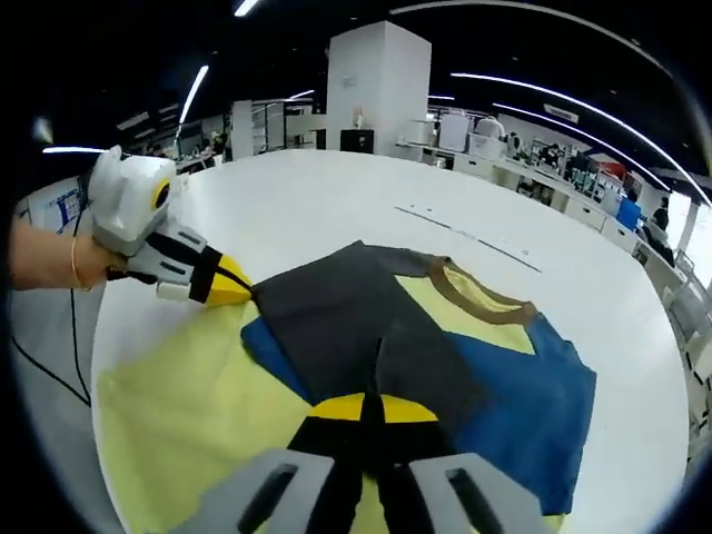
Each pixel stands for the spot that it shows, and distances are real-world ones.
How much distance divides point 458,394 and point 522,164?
15.993 ft

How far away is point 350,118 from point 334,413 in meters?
2.912

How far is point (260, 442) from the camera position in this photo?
0.377 ft

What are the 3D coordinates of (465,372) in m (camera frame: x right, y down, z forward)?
(0.075, 0.066, 0.161)

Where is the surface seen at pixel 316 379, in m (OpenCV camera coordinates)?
(-0.036, 0.066, 0.155)

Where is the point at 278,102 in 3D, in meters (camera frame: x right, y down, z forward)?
(-2.225, -4.592, 4.236)

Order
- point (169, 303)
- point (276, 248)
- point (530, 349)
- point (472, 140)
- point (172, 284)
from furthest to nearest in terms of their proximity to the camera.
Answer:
point (472, 140) → point (276, 248) → point (169, 303) → point (530, 349) → point (172, 284)

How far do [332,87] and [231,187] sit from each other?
262.6 centimetres

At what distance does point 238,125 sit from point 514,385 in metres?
6.366

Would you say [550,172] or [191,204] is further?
[550,172]

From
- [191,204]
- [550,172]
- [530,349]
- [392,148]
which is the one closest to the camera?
[530,349]

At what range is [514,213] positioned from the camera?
1.661ft

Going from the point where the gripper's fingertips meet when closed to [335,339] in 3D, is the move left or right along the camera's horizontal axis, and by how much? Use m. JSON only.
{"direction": "left", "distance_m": 0.037}

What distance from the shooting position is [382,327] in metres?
0.196

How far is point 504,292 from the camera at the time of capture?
0.249 metres

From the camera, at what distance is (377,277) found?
24.9 cm

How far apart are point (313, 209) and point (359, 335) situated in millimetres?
310

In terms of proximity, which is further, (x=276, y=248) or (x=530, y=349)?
(x=276, y=248)

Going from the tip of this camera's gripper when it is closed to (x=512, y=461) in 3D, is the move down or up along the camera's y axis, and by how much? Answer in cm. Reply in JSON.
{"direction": "down", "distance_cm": 6.1}

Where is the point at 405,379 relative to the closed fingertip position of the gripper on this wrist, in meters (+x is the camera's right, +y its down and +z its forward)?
(0.016, 0.012, 0.030)

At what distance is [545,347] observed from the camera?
0.578 ft

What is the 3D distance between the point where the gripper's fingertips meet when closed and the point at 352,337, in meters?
0.064

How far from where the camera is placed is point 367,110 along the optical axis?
2.046m

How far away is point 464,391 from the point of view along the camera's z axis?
0.148 metres

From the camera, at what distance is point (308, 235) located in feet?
1.094

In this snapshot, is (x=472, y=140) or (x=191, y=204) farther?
(x=472, y=140)

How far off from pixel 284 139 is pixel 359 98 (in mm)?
3855
